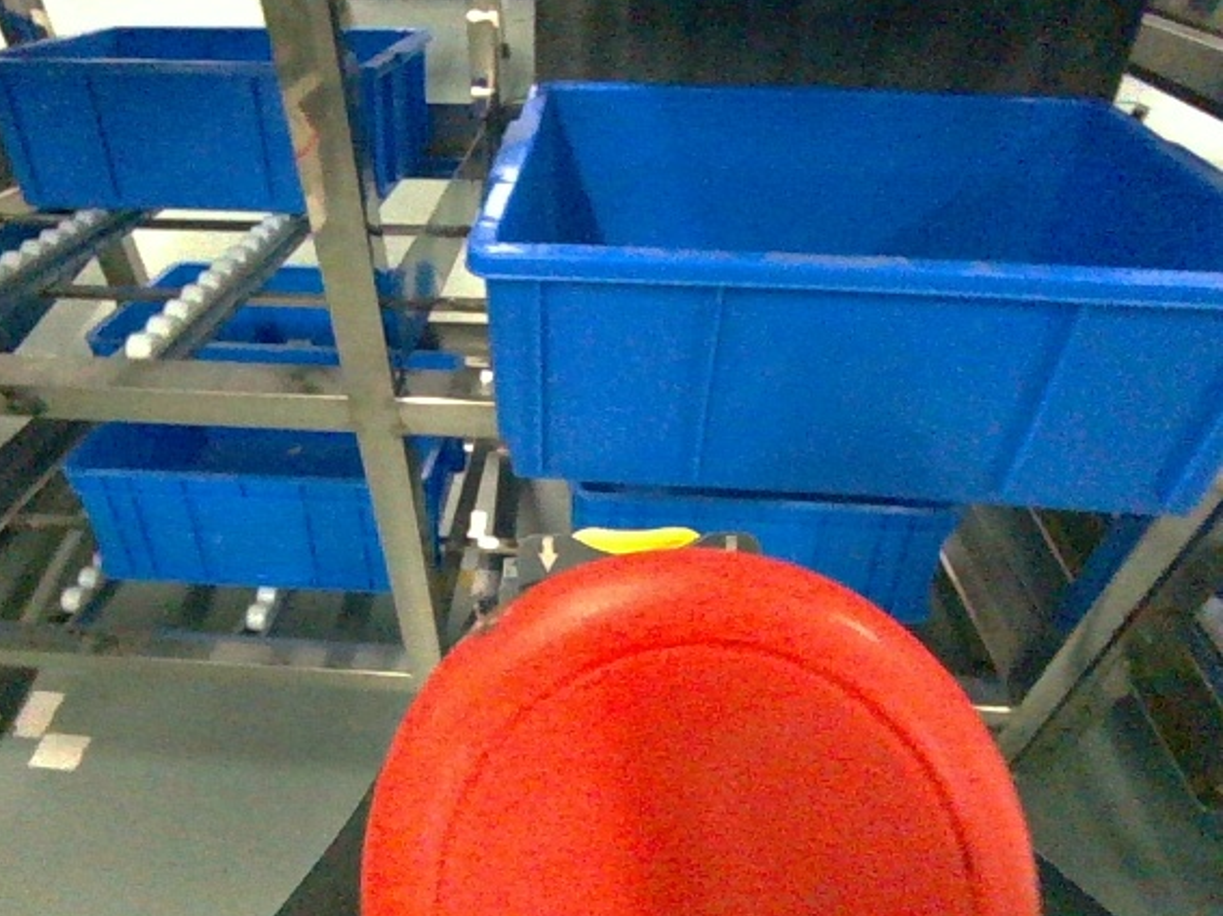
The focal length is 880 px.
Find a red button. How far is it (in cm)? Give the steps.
Position in the image: (705, 761)
Endpoints: (394, 739), (992, 739)
Size in the image = 992 - 394 = 598 px
Actual size ≈ 5.0 cm
Depth = focal length * actual size / size in the image = 880 * 5.0 / 598 = 7.4 cm
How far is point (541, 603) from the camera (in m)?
0.08
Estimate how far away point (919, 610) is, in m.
0.99
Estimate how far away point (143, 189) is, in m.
1.01
